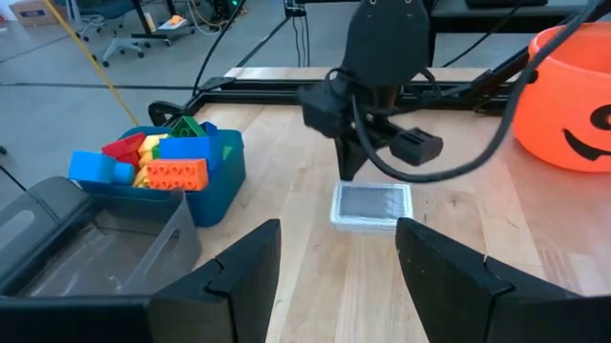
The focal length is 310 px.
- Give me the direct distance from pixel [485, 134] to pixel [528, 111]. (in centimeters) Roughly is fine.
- 8cm
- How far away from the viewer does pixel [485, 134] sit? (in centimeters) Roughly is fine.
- Looks like 46cm.
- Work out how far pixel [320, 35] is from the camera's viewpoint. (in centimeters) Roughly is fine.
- Approximately 328cm.
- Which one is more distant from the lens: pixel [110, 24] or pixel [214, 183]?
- Pixel [110, 24].
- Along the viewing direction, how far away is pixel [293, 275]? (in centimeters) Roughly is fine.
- Approximately 32cm.
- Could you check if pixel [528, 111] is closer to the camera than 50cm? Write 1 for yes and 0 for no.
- 1
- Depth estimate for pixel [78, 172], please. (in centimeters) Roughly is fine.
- Close to 33cm.
